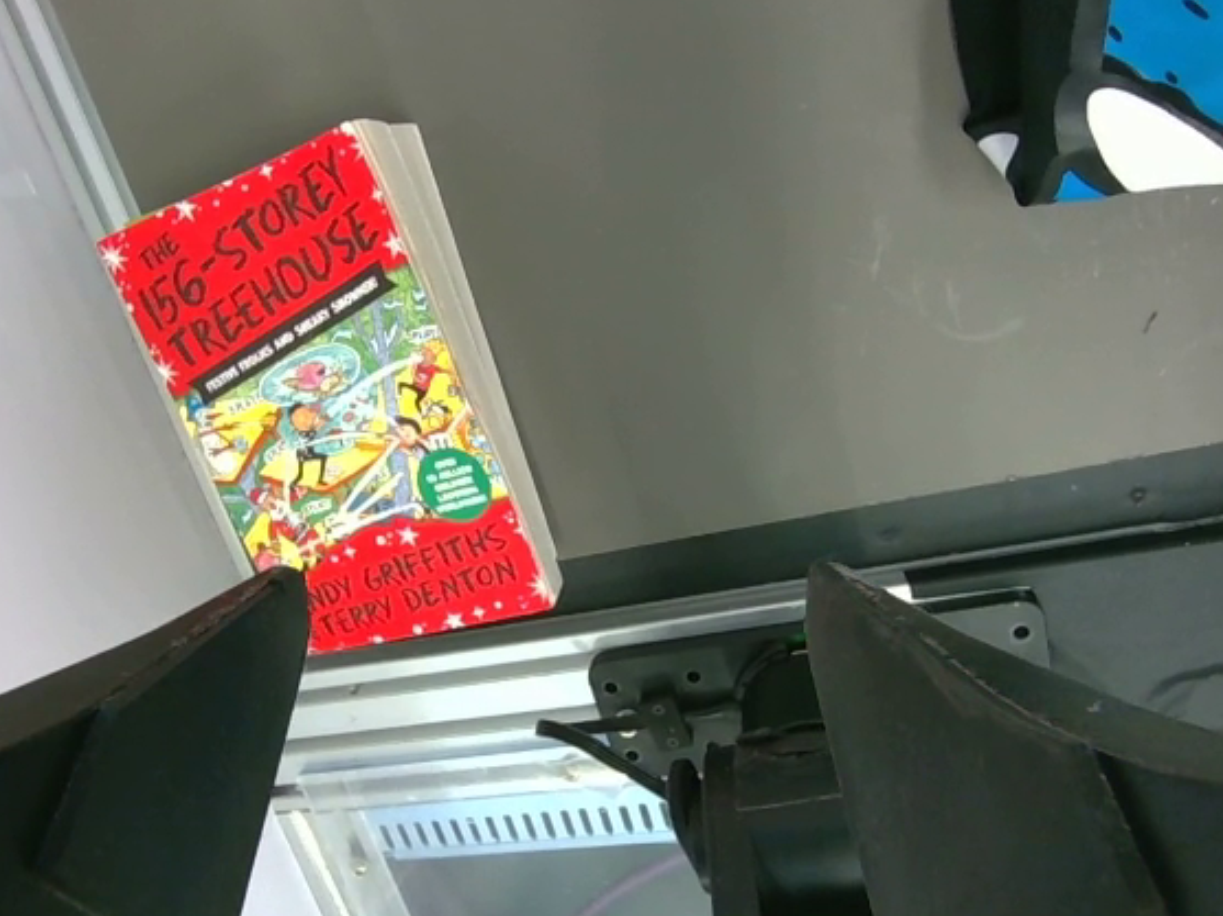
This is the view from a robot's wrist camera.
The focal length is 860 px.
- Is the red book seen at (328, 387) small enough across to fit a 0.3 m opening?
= Yes.
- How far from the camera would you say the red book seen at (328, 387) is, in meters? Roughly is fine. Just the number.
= 0.34
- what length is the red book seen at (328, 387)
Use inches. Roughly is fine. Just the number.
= 8
